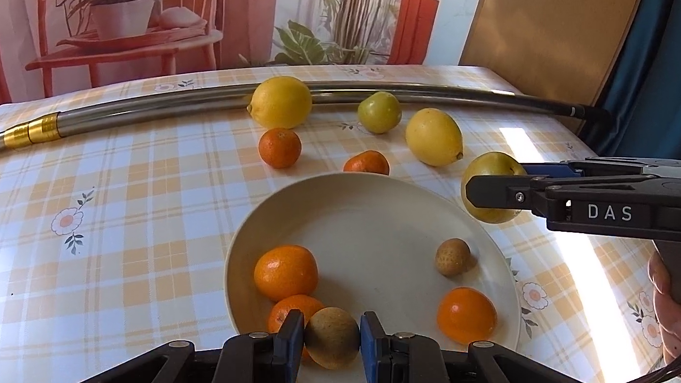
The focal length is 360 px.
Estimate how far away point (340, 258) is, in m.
0.259
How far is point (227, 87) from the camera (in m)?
0.363
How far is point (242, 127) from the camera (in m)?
0.360
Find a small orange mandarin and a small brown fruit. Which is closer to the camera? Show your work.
Small orange mandarin: pixel (467, 315), depth ≈ 20.9 cm
Small brown fruit: pixel (453, 256), depth ≈ 24.9 cm
Depths: 20.9 < 24.9
Closer: small orange mandarin
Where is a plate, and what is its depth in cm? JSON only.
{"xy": [372, 231], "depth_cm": 27.9}
